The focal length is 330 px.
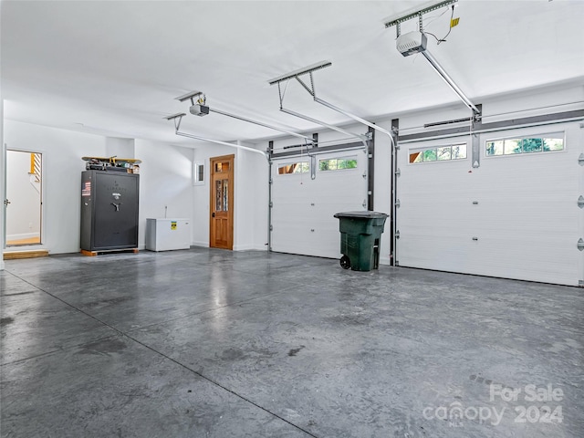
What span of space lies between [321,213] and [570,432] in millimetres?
5936

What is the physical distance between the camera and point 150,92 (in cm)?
503

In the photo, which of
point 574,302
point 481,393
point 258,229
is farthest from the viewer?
point 258,229

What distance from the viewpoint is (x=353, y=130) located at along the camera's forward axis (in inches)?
270

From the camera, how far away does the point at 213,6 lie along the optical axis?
290 cm

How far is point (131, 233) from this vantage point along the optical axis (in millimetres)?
7777

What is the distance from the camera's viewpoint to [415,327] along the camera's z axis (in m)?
2.96

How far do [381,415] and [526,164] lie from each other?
4867 millimetres

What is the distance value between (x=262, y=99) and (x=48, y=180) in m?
5.27

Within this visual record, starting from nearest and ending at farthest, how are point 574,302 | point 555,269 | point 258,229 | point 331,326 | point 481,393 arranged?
point 481,393, point 331,326, point 574,302, point 555,269, point 258,229

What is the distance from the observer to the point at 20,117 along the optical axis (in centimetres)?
644

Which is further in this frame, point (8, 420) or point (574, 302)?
point (574, 302)

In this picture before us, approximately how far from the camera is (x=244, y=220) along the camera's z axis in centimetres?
859

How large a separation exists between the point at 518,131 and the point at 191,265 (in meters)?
5.86

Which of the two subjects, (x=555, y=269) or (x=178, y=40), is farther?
(x=555, y=269)

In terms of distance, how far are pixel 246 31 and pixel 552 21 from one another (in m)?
2.88

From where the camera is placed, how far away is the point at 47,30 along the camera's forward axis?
3.29m

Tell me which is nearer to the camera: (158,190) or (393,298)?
(393,298)

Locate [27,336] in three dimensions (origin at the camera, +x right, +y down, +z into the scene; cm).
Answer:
(-209, 93, 261)

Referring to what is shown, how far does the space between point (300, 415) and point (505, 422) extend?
1.01m

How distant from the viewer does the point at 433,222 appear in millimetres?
5875

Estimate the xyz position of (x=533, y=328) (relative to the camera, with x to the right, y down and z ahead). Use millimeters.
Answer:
(2146, 977, 2930)

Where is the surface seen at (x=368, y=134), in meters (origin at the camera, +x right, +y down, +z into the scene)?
(1.52, -1.69, 6.59)
